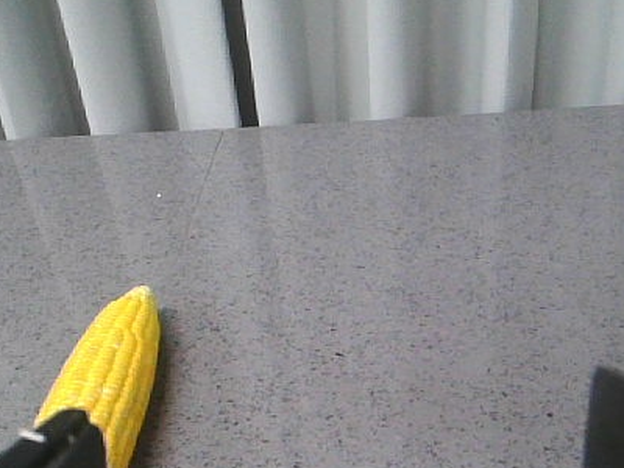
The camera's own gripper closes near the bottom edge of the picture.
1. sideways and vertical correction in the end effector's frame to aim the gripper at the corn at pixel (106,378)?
left by 4.8 inches / down by 5.1 inches
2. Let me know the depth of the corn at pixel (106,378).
approx. 15.4 inches
